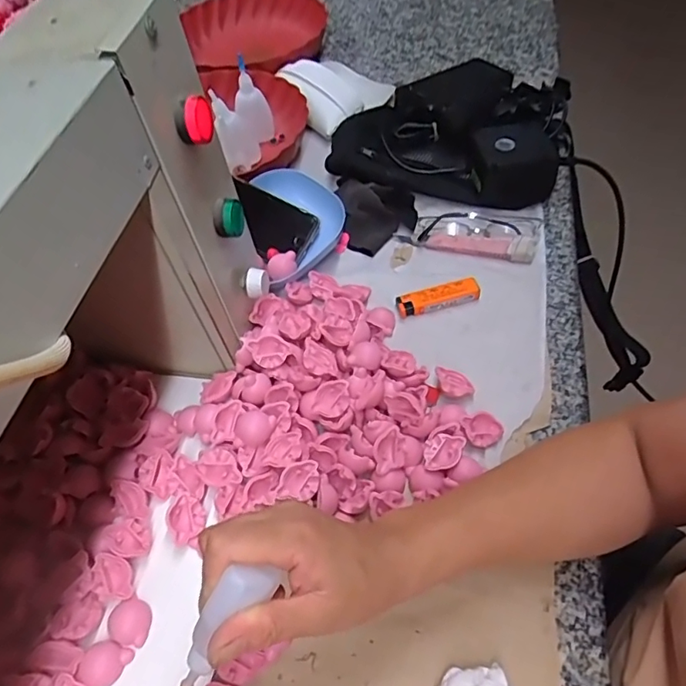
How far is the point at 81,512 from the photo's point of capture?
0.404 meters

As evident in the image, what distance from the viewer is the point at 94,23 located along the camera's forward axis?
12.27 inches

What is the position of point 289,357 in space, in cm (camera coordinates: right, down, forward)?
(-4.6, 1.3, 46.0)

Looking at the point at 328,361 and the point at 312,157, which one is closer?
the point at 328,361

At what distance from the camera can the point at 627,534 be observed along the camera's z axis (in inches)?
13.39

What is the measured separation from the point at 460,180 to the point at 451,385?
0.278 metres

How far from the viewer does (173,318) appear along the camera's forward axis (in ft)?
1.394

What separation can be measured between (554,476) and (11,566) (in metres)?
0.393

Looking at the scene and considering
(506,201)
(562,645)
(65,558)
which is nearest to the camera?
(562,645)

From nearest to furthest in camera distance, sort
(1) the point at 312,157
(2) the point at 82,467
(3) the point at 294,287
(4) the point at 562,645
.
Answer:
(4) the point at 562,645 → (2) the point at 82,467 → (3) the point at 294,287 → (1) the point at 312,157

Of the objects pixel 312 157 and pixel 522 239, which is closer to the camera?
pixel 522 239

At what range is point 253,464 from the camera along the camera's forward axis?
412 mm

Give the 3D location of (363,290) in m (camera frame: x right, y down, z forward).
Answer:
(0.021, -0.052, 0.536)

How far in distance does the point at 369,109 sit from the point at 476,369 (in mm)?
412

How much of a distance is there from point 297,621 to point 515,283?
393mm

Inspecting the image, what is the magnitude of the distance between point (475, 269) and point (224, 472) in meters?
0.322

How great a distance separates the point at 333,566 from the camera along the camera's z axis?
0.265 m

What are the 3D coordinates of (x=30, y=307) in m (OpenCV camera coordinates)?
(-0.135, -0.015, 0.234)

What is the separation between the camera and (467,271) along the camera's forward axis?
0.547 m

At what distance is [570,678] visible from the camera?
322 mm

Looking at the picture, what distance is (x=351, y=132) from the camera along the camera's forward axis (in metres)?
0.658

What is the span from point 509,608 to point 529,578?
0.026 m
